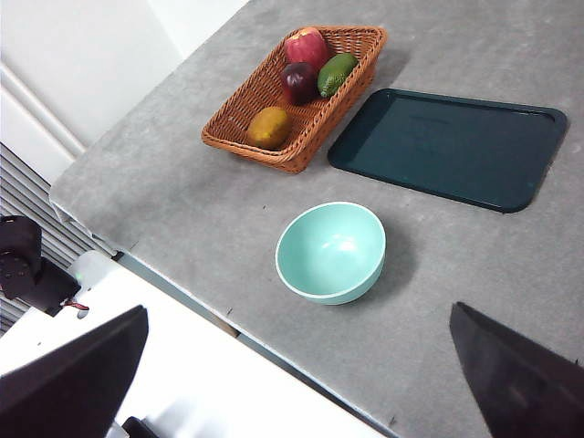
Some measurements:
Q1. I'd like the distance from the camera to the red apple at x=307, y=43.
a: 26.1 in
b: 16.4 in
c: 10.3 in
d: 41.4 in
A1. a

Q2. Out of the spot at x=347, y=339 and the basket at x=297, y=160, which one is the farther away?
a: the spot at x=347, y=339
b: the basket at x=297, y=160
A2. b

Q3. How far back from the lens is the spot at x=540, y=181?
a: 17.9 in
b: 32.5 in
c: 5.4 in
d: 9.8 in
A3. a

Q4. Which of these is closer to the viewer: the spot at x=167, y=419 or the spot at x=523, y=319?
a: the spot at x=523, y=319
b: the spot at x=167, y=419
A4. a

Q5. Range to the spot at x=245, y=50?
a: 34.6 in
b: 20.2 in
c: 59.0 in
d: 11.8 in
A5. a

